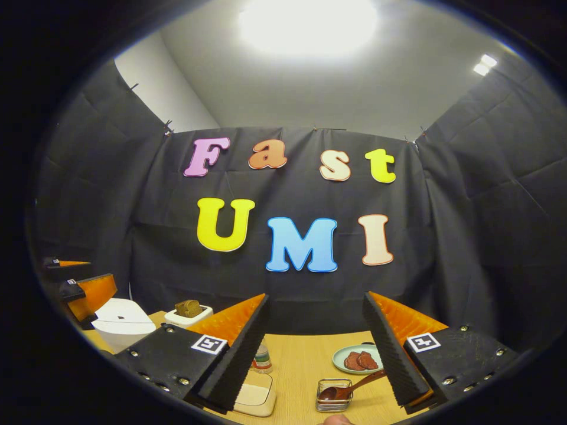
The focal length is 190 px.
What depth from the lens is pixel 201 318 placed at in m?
0.511

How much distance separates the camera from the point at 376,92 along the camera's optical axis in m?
1.614

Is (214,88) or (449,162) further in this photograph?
(214,88)

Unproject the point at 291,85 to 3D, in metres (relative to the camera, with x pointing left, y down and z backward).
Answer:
(-0.008, -1.760, -1.814)

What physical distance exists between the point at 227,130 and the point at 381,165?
3.578ft

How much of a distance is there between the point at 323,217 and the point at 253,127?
882 millimetres

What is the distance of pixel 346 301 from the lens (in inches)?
30.10

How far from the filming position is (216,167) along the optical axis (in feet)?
3.525

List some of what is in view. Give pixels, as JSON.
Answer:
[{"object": "wooden spoon", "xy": [350, 388]}]

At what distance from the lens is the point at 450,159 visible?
2.328 feet

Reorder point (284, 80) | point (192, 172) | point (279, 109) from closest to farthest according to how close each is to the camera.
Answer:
point (192, 172) → point (284, 80) → point (279, 109)

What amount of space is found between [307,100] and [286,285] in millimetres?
2376

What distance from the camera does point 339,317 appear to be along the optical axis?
2.424ft

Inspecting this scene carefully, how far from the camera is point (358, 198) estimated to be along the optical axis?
3.167 ft

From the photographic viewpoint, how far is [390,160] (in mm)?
1049

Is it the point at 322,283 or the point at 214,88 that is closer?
the point at 322,283

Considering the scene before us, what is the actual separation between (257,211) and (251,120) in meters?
2.289

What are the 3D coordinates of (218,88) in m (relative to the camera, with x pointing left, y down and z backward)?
(0.997, -1.889, -1.931)
